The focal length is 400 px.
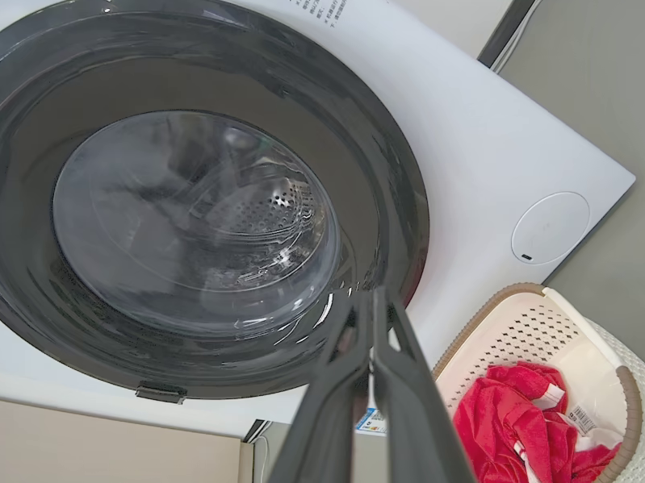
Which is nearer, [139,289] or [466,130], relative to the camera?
[466,130]

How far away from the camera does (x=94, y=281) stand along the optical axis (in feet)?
1.592

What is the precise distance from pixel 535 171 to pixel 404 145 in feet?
0.574

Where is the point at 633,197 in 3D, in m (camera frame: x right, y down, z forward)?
(0.407, -0.057, 0.471)

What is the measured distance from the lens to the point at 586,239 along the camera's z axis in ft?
1.696

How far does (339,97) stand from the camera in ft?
1.110

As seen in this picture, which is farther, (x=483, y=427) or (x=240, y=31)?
(x=483, y=427)

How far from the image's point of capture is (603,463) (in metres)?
0.362

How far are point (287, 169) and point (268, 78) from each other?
11.3 cm

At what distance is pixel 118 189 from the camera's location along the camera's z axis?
43.1cm

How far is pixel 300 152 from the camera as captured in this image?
375mm

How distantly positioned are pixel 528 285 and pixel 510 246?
6.6cm

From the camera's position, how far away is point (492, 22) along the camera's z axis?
0.725 metres

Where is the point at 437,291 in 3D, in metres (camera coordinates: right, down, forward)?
(0.154, 0.068, 0.517)

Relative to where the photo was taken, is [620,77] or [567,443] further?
[620,77]

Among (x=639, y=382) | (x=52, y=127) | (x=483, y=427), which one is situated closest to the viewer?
(x=639, y=382)

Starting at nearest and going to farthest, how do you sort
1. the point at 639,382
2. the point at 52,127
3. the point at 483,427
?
the point at 639,382, the point at 52,127, the point at 483,427

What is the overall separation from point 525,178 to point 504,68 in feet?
1.602

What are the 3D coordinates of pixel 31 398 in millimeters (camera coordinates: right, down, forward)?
(-826, 448, 1199)

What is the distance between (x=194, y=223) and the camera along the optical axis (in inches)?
18.68

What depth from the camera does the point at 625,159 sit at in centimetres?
49.4

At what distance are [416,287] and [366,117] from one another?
226 millimetres

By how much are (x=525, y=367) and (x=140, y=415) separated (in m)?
1.230
